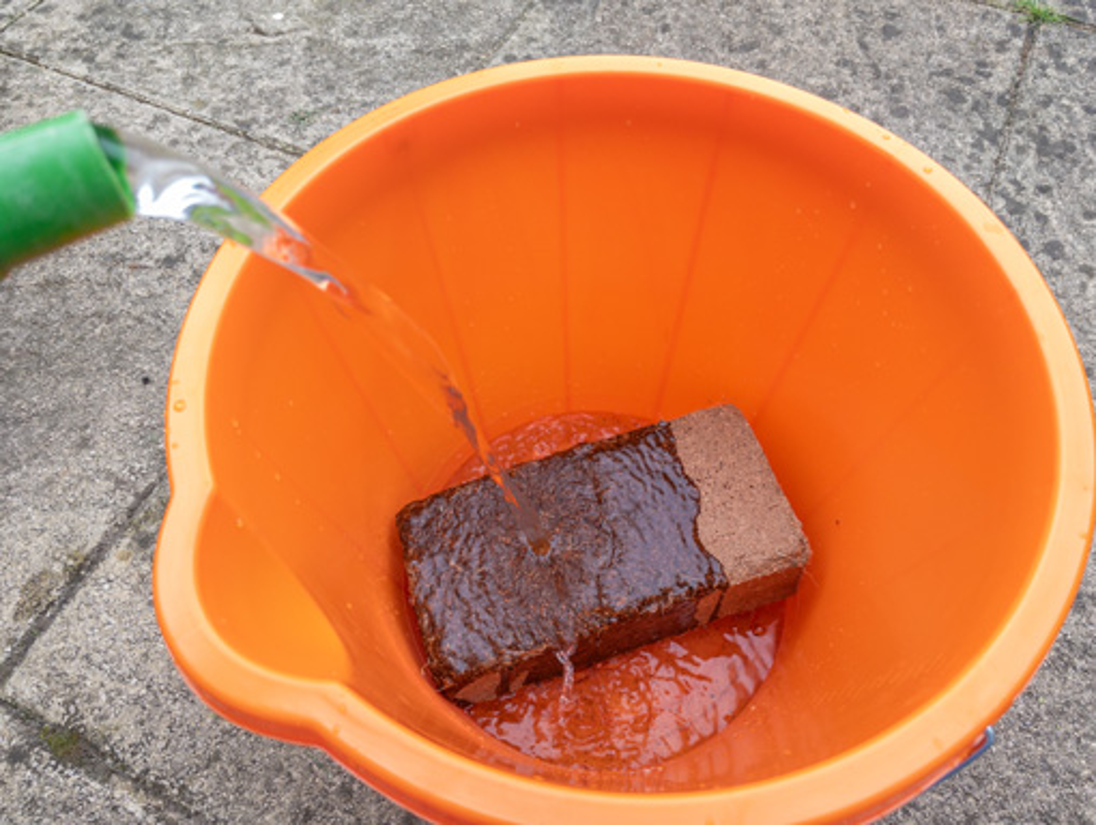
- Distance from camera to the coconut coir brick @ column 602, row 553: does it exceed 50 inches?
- no
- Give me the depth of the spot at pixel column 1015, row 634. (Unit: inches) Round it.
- 17 inches
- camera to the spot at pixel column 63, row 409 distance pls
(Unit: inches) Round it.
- 28 inches
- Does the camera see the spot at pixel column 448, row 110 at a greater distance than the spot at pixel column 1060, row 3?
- no
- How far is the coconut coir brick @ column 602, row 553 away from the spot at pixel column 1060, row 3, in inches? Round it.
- 23 inches
